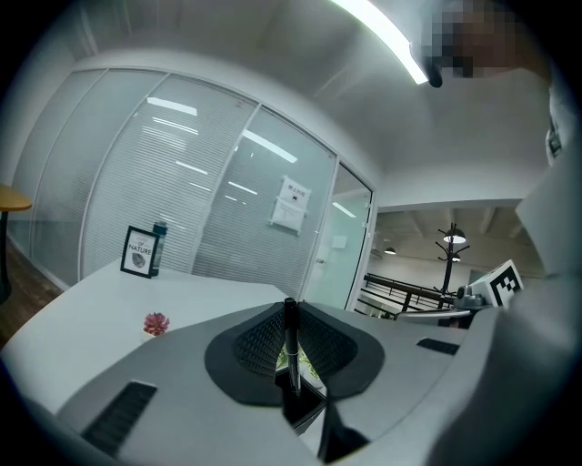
Range to pixel (216, 121)? Answer in a sentence.

From where the picture was taken, pixel (216, 121) is about 37 inches away.

Which object has the greater depth, pixel (267, 128) or pixel (215, 307)? Answer in a sentence.

Of pixel (267, 128) and pixel (215, 307), the more distant from the viewpoint is pixel (267, 128).

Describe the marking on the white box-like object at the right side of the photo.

It has a black-and-white square marker pattern, similar to a fiducial tag.

which one is more distant pixel (399, 189) or pixel (320, 139)
Answer in a sentence.

Measured from the camera, the farther of pixel (399, 189) and pixel (320, 139) is pixel (399, 189).

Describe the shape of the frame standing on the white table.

The frame is rectangular.

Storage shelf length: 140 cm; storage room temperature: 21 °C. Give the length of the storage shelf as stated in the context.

The storage shelf is 140 cm long.

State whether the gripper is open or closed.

Closed or nearly closed

Which is farther out, the spot at (292, 340) or pixel (226, 133)? Answer in a sentence.

In this photo, of the spot at (292, 340) and pixel (226, 133), the more distant one is pixel (226, 133).

